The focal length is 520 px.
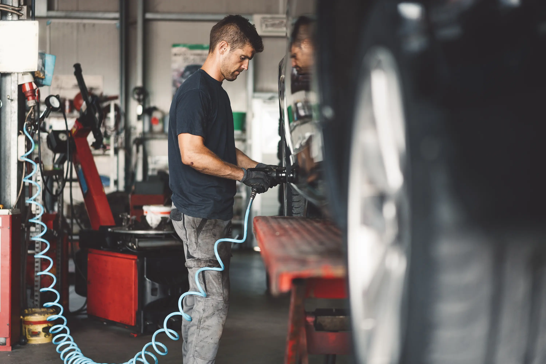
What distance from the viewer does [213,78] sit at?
7.64ft

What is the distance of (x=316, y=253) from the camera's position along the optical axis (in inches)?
45.6

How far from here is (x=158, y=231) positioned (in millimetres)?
3480

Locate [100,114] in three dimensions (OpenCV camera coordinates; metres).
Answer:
(-1.43, -0.56, 4.27)

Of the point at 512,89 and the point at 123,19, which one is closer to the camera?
the point at 512,89

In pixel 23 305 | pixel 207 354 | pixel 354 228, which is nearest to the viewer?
pixel 354 228

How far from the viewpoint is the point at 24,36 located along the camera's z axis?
310 centimetres

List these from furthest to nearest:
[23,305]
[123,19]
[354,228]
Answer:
[123,19] → [23,305] → [354,228]

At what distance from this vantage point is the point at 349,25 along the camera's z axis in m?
1.02

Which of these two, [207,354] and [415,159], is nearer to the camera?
[415,159]

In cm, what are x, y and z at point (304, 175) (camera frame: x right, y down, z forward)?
(10, -2, 166)

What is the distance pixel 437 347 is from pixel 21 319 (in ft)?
10.5

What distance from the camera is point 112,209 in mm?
7039

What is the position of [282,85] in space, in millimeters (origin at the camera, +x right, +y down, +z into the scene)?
(44, -455, 2438)

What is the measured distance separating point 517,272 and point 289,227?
0.99 meters

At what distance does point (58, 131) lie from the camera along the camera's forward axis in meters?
4.04

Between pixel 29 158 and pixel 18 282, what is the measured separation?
31.3 inches

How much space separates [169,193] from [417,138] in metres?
6.17

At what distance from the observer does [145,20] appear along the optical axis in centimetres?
817

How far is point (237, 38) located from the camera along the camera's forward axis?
2.28m

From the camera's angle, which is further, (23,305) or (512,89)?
(23,305)

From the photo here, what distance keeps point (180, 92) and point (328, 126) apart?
1274 millimetres

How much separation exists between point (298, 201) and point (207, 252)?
1.68 ft
